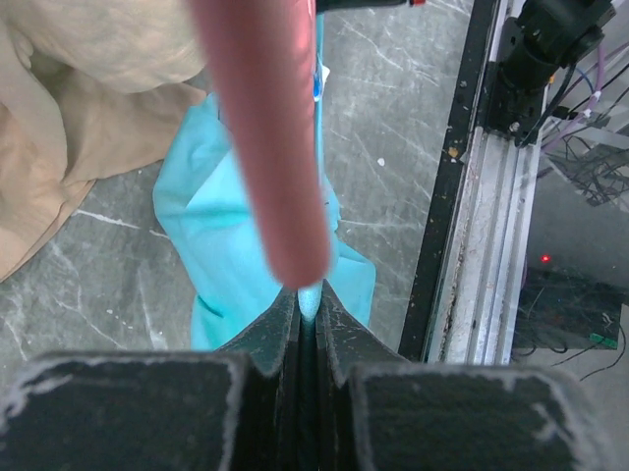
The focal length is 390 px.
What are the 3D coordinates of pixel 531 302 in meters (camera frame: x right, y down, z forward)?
(0.495, 0.147, 0.868)

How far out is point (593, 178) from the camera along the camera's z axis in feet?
3.179

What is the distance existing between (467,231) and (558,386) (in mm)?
473

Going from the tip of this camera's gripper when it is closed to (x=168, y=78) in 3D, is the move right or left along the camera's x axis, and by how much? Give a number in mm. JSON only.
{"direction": "left", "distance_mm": 118}

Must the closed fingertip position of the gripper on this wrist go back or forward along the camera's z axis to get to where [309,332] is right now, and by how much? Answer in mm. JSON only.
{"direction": "back", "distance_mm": 54}

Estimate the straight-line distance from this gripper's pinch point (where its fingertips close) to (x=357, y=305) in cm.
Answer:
29.5

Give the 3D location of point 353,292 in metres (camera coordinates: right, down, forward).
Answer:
(0.045, 0.062, 0.435)

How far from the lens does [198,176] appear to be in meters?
0.429

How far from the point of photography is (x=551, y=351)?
3.129 ft

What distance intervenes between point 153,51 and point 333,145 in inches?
10.23

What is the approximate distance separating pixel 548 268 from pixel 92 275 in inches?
35.95

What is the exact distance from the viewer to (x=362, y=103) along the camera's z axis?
51.8 centimetres

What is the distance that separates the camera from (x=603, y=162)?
38.63 inches

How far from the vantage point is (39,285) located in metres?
0.436

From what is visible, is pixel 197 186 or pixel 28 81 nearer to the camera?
pixel 28 81

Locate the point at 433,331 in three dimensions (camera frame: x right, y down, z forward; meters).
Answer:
(0.138, 0.107, 0.439)

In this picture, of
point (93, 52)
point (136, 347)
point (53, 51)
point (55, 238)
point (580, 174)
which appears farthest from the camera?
point (580, 174)

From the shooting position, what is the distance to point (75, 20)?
0.266 m

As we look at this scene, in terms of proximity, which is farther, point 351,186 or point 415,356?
point 351,186

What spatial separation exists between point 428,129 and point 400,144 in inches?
1.80

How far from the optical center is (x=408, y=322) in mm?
445

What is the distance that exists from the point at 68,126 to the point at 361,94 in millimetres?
370

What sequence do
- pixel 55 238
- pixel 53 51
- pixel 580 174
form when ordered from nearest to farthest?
pixel 53 51, pixel 55 238, pixel 580 174

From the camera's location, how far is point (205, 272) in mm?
408

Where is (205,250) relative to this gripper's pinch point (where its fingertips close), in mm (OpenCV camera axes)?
(-113, -6, 252)

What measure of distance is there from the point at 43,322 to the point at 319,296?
1.438 ft

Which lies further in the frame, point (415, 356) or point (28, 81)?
point (415, 356)
